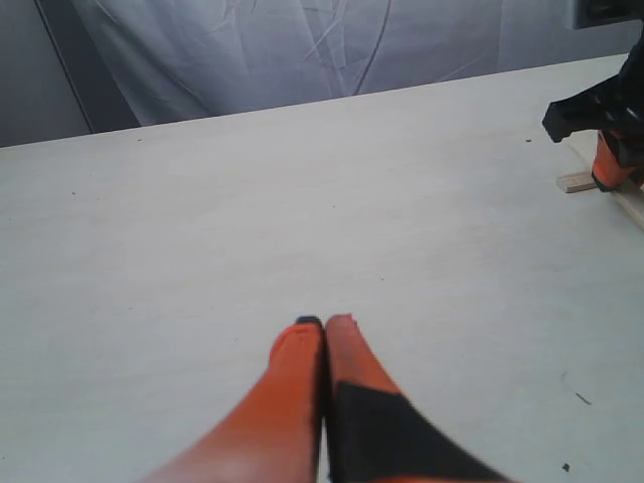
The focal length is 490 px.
Report the point-to-point distance between pixel [629, 287] and pixel [372, 461].
[a] 13.6 inches
[b] 20.8 inches
Answer: [a]
Quick one: pixel [30, 16] nearer the lens than pixel [75, 209]?
[a] No
[b] Yes
Answer: [a]
Find the distance between pixel [372, 461] and the camera.
[a] 3.9 inches
[b] 2.5 inches
Answer: [b]
